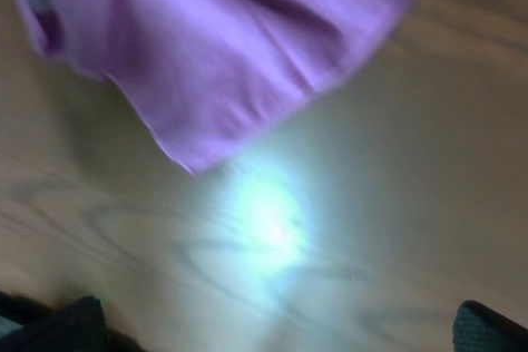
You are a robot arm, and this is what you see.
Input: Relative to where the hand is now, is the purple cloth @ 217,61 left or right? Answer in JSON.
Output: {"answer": "left"}
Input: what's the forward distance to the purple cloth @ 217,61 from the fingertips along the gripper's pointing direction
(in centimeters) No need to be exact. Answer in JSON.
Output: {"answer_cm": 23}
